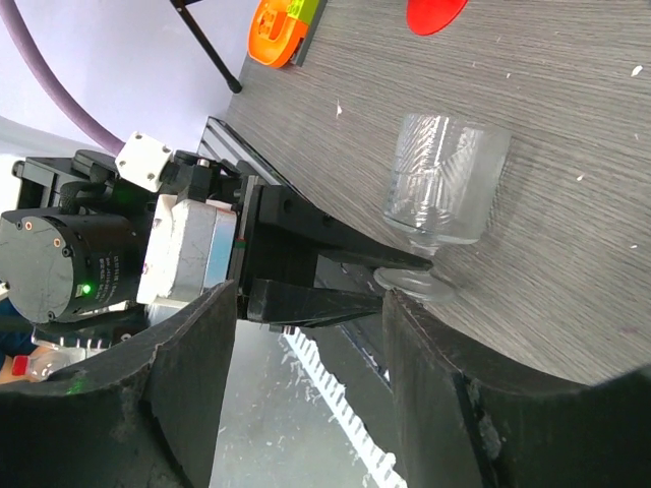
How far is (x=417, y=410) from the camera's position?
9.9 cm

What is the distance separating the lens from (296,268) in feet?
0.844

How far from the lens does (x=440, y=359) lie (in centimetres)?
8.5

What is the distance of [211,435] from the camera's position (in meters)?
0.115

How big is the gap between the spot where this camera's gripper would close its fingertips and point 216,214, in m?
0.059

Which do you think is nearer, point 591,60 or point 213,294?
point 213,294

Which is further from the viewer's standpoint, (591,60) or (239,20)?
(239,20)

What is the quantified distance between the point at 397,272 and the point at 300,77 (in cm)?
33.9

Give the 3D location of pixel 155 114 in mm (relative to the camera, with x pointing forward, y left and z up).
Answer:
(752, 296, 225)

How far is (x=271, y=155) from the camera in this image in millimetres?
581

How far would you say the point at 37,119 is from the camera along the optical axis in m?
0.675

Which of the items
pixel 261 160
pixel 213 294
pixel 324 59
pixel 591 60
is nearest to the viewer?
pixel 213 294

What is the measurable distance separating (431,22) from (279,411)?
40.1 centimetres

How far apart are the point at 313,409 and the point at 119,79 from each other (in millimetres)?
604

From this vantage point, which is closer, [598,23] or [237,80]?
[598,23]

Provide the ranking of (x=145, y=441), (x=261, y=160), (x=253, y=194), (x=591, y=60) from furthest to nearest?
(x=261, y=160) > (x=591, y=60) > (x=253, y=194) > (x=145, y=441)

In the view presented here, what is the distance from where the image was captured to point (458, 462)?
0.071 meters

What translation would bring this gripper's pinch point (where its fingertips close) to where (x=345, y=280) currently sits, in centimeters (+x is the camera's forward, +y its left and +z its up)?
(26.4, -2.5, -1.6)

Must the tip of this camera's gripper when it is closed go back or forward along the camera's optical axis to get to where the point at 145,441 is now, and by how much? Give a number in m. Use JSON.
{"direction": "back", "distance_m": 0.079}

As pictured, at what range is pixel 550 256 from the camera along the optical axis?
10.40 inches

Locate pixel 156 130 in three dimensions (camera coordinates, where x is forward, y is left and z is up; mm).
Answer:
(766, 299, 200)

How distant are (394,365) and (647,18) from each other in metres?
0.249

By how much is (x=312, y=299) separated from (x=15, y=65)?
25.94 inches

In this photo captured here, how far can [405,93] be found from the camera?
1.273 ft

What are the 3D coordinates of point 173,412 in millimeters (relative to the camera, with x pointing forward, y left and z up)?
(83, 29, -32)

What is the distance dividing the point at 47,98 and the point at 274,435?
0.607 m

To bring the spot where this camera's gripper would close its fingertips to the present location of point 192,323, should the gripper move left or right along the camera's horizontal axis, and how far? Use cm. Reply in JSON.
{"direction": "left", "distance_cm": 2.5}
